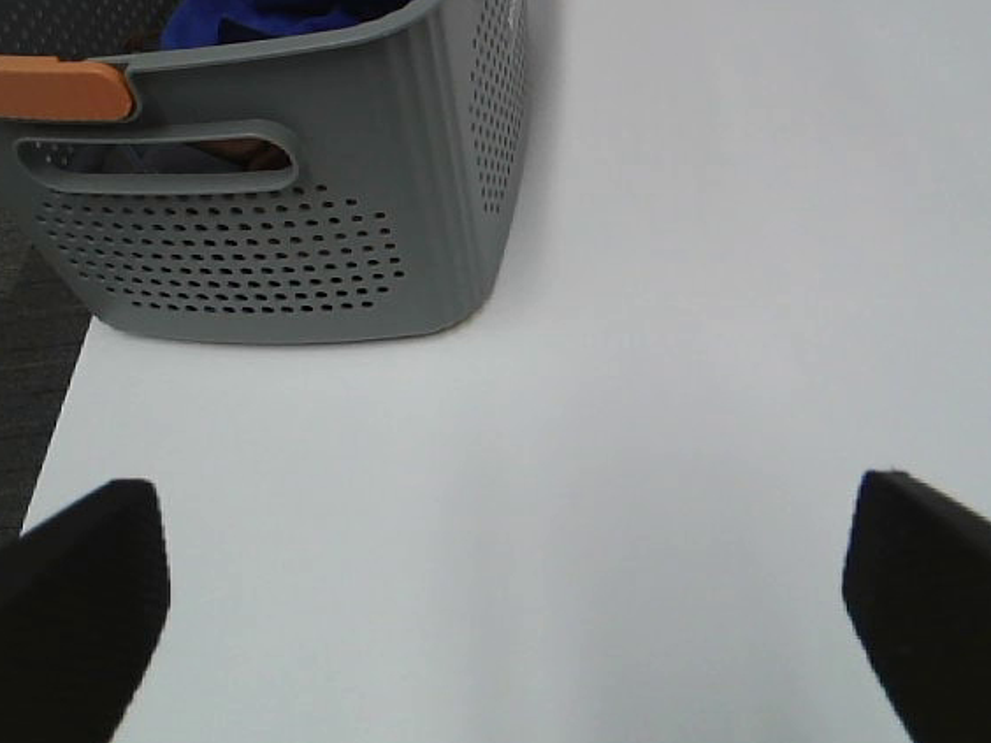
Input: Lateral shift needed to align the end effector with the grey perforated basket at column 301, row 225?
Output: Seen from the wrist camera, the grey perforated basket at column 301, row 225 is offset from the fingertips by 87 mm to the left.
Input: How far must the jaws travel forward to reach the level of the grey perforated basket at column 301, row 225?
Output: Only counting the approach direction, the grey perforated basket at column 301, row 225 is forward of the fingertip plane by 275 mm.
